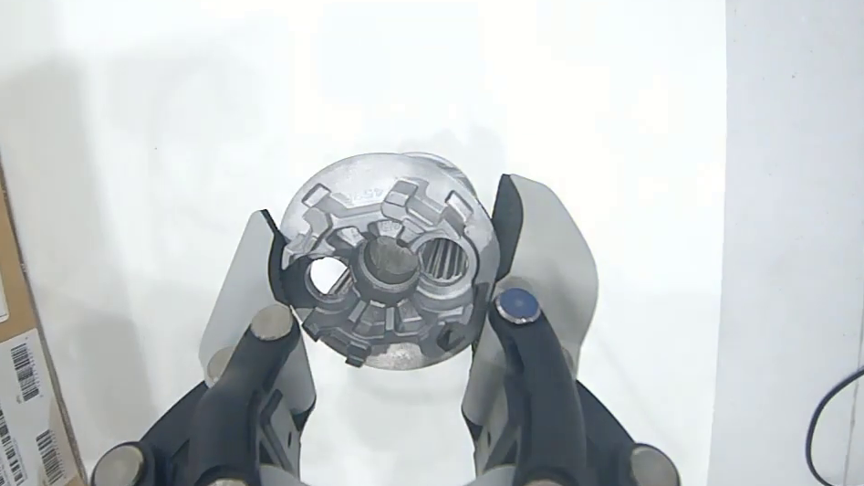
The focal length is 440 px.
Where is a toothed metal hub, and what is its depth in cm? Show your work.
Position in the image: (405, 223)
Opposite edges: (381, 153), (401, 368)
Span in pixels = sqrt((401 - 381)**2 + (368 - 153)**2) = 216 px
Actual span ~ 5.1 cm
Depth = focal length * actual span / span in pixels = 440 * 5.1 / 216 = 10.4 cm
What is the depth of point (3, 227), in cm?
22.4
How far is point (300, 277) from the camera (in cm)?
10.1
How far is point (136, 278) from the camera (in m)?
0.230
